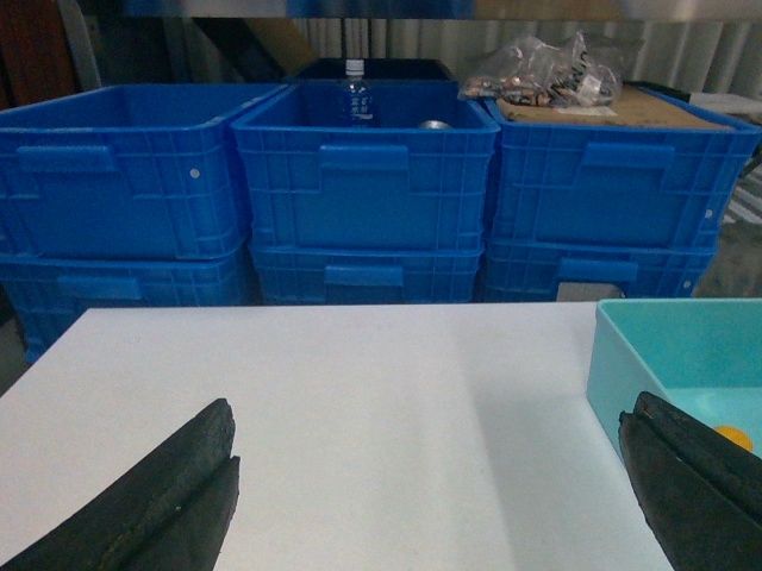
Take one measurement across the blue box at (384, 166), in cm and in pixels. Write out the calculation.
Actual size ≈ 29.0 cm
Endpoints: (245, 166), (486, 166)
Size in pixels = 486 - 245 = 241 px
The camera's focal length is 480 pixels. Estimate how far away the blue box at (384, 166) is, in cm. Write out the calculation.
Distance = focal length · actual size / size in pixels = 480 · 29.0 / 241 = 57.8 cm
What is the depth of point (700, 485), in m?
0.080
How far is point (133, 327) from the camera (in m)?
0.569
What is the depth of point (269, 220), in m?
0.617
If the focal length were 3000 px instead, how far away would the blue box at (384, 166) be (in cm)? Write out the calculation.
Distance = focal length · actual size / size in pixels = 3000 · 29.0 / 241 = 361.0 cm
